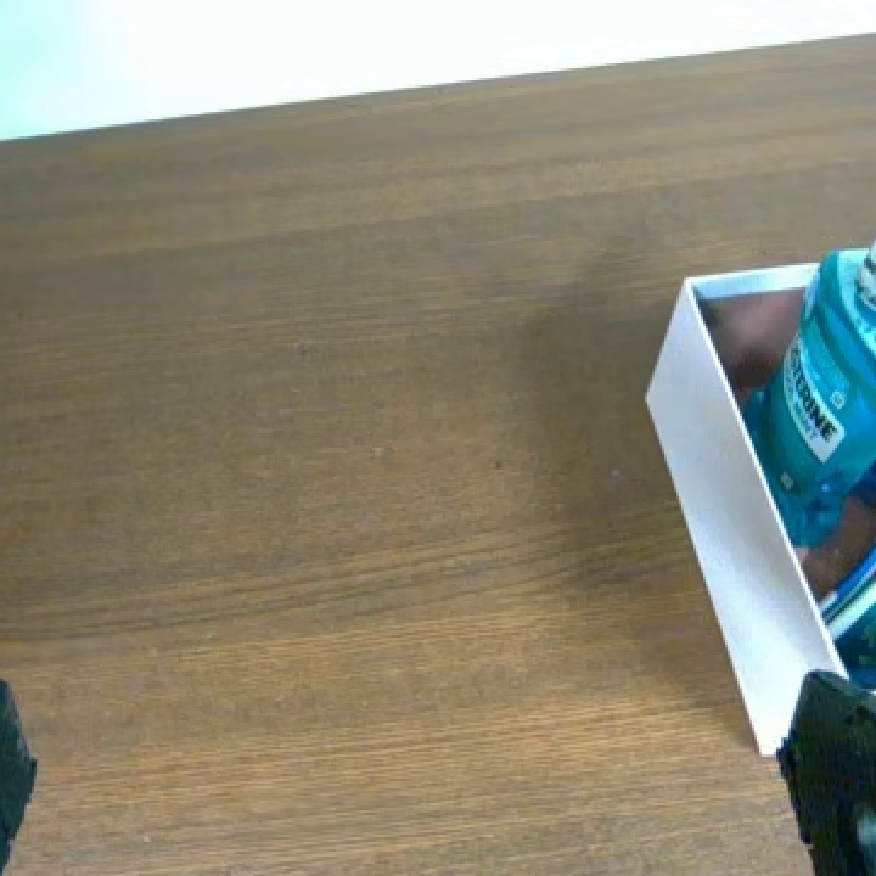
quick check: the teal bottle left or right of the tool tip
right

Compute the distance along the gripper's forward axis from the finger tips to the teal bottle. (in mm)
200

If I wanted my jaws lined up with the toothpaste tube at (874, 616), how far would I slide sideways (mm)?
197 right

